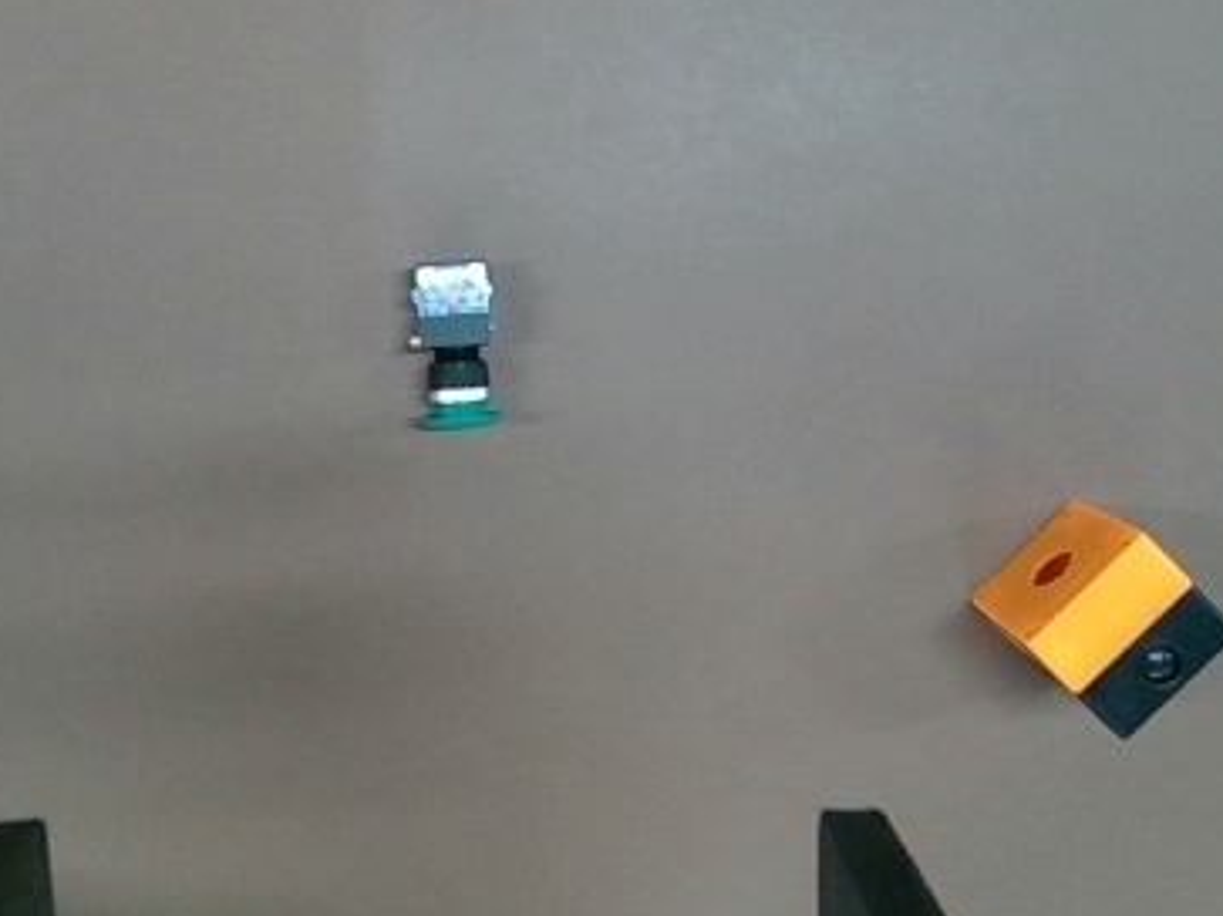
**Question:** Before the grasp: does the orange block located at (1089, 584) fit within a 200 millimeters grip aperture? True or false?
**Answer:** true

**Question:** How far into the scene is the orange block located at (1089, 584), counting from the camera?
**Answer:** about 22.5 inches

